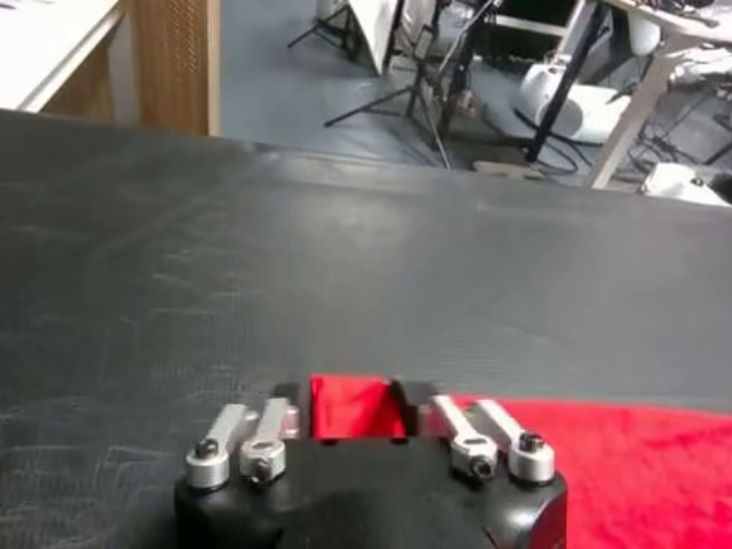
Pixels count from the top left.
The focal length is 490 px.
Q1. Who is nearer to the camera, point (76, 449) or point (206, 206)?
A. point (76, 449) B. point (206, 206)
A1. A

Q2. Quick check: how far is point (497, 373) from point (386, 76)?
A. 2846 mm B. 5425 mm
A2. A

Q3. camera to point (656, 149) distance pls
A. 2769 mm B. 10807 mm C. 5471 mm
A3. A

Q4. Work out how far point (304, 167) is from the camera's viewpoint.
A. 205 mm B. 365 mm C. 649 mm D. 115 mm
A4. B

